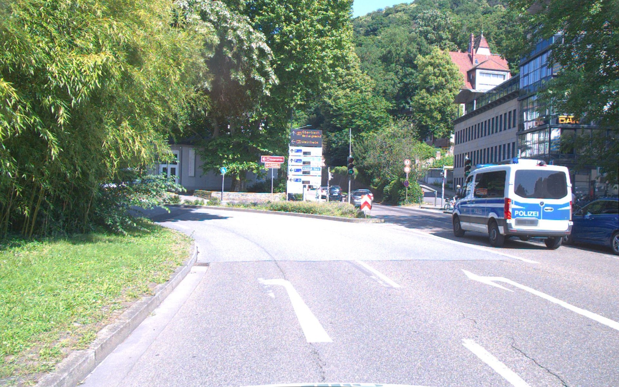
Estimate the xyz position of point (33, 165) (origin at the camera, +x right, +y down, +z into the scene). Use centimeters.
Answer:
(-528, -45, 976)

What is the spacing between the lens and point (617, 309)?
6728 mm

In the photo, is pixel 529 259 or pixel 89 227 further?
pixel 89 227

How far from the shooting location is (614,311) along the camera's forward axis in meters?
6.65

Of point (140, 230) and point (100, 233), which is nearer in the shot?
point (100, 233)

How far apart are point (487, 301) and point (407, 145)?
44727mm

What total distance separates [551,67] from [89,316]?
20418 millimetres

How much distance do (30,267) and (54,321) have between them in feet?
11.0

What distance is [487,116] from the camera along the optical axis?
210 ft

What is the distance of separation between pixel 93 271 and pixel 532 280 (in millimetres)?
7203

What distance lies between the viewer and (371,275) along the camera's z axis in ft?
30.5

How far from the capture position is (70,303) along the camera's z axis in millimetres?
5714

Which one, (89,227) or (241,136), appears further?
(241,136)

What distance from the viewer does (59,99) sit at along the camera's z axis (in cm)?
949

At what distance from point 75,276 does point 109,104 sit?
189 inches

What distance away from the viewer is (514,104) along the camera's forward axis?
55.4 metres

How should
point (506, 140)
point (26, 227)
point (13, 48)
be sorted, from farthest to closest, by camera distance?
1. point (506, 140)
2. point (26, 227)
3. point (13, 48)

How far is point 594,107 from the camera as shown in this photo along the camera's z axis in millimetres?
16844

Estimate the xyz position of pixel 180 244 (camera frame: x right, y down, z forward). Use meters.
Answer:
(-3.25, 1.26, 12.60)

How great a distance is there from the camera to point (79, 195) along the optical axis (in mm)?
13231

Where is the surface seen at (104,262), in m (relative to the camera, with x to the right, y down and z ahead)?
(-3.54, 1.17, 8.77)

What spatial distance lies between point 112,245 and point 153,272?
11.4 feet

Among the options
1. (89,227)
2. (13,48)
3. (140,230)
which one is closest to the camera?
(13,48)
